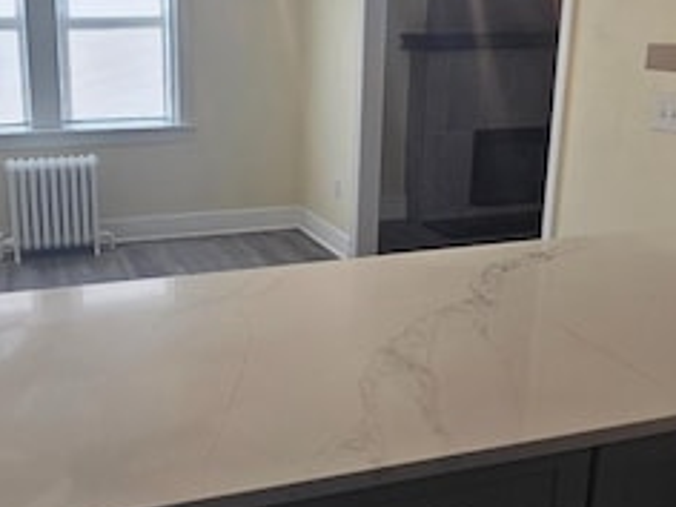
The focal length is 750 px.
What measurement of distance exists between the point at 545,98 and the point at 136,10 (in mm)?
2892

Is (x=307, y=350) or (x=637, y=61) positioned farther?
(x=637, y=61)

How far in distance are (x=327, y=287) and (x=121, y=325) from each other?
509mm

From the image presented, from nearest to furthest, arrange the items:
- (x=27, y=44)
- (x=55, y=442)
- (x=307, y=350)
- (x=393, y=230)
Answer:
(x=55, y=442) → (x=307, y=350) → (x=27, y=44) → (x=393, y=230)

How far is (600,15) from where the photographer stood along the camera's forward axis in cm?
281

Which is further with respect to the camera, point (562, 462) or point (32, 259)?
point (32, 259)

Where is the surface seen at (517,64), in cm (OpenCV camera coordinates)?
(119, -133, 537)

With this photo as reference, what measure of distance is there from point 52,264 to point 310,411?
3647 mm

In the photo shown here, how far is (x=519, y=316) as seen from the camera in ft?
5.55

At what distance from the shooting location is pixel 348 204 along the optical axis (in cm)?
475

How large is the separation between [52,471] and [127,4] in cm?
414

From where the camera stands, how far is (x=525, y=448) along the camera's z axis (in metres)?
1.22

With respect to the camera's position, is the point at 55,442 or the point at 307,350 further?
the point at 307,350

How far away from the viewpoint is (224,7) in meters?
4.77

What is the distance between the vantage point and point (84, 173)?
178 inches

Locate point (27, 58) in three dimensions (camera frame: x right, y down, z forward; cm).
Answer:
(-196, -122, 438)

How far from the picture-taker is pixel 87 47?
4554 mm

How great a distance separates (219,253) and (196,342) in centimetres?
339

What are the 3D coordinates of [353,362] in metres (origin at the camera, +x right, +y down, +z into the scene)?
(0.02, 0.20, 1.43)

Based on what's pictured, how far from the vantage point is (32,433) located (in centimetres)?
112

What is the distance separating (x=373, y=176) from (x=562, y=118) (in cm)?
167

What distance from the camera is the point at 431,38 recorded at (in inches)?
200

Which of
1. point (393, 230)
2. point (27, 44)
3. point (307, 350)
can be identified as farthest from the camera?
point (393, 230)
